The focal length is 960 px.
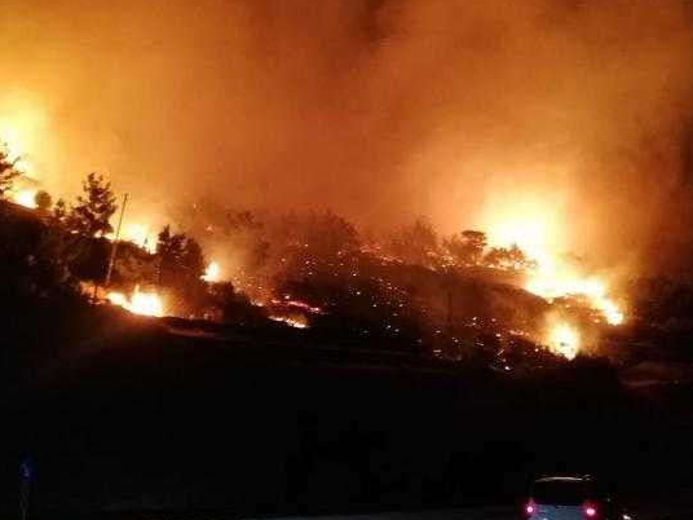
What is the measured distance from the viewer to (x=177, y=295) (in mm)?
54462

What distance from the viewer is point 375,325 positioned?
64.7 m

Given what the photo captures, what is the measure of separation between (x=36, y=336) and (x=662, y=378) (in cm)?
5108

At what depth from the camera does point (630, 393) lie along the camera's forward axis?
6276 centimetres

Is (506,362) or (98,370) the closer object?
(98,370)

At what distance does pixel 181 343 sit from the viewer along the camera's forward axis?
41.9 m

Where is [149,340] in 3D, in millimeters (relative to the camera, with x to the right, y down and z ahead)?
(-8241, 3373, 40326)

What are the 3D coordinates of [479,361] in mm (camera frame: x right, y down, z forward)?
(7856, 6012, 57426)

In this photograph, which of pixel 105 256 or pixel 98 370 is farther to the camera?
pixel 105 256

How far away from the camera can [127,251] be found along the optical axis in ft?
183

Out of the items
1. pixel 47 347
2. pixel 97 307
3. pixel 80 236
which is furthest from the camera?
pixel 80 236

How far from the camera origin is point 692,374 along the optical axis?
75.9 meters

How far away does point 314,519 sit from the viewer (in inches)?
1027

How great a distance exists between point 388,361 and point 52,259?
18540 millimetres

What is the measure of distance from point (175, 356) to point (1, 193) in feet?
64.5

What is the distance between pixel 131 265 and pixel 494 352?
24774mm

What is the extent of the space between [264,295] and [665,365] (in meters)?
34.0

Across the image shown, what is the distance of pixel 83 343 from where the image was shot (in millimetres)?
37367

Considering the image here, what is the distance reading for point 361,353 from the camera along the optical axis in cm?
5290

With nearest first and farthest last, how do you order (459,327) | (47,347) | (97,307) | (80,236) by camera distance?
1. (47,347)
2. (97,307)
3. (80,236)
4. (459,327)

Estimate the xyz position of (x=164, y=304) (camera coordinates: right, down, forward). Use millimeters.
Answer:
(-10046, 2463, 53288)

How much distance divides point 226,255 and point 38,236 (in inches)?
1184

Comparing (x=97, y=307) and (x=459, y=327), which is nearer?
(x=97, y=307)
